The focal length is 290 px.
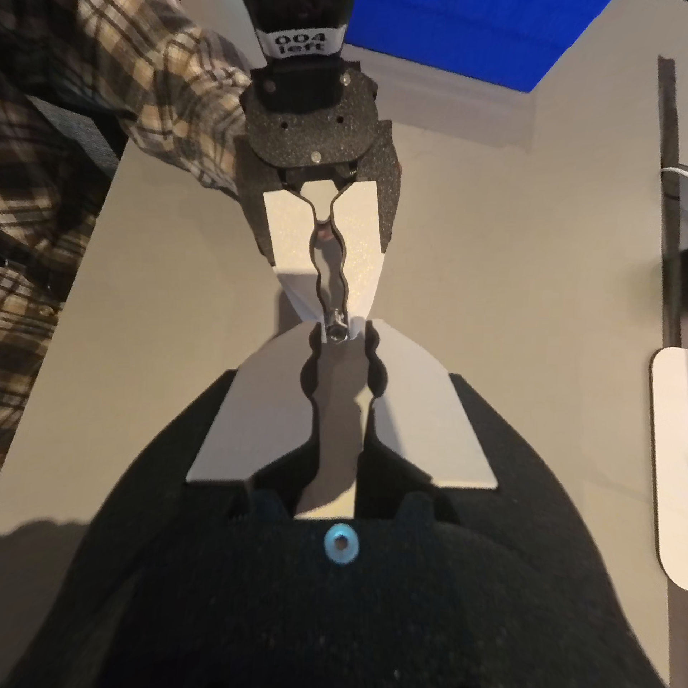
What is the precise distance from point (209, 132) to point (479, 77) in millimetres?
324

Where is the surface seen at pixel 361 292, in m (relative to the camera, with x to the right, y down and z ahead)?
(0.010, -0.031, 0.173)

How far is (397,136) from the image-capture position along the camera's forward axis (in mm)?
316

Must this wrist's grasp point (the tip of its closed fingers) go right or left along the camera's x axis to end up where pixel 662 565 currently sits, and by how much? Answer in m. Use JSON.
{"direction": "right", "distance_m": 0.292}

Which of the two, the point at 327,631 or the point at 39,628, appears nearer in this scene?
the point at 327,631

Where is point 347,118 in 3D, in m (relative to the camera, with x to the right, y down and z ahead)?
(0.002, -0.123, 0.157)

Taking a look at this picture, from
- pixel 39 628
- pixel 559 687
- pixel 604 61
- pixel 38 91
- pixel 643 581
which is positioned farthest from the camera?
pixel 604 61

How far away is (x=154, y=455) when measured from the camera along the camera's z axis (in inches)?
2.64

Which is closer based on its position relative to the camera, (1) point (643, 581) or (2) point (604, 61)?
(1) point (643, 581)

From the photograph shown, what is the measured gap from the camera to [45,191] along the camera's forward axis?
276 millimetres

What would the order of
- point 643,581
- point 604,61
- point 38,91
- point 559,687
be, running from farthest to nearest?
point 604,61
point 38,91
point 643,581
point 559,687

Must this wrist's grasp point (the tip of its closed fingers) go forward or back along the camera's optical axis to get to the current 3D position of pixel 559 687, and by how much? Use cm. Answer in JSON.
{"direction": "back", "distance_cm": 10.7}

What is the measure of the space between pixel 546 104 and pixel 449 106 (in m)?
0.12

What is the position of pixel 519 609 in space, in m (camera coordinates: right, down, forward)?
(0.026, 0.039, 0.042)

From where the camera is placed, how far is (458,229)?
1.000ft

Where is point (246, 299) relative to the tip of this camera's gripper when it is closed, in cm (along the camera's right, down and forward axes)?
(-9.0, -3.2, 12.5)

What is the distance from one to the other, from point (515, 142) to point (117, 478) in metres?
0.52

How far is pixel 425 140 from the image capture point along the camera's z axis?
0.32m

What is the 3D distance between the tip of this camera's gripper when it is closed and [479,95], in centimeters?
37.6

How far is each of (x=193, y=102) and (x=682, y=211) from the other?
52.9 centimetres

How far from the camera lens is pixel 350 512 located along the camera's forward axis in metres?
0.25

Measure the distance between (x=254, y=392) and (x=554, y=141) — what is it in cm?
44.9

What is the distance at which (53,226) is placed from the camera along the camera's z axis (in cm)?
29.2

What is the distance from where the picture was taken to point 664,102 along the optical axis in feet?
1.20

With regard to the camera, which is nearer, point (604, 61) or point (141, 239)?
point (141, 239)

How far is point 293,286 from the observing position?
171 mm

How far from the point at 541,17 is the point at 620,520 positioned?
478 millimetres
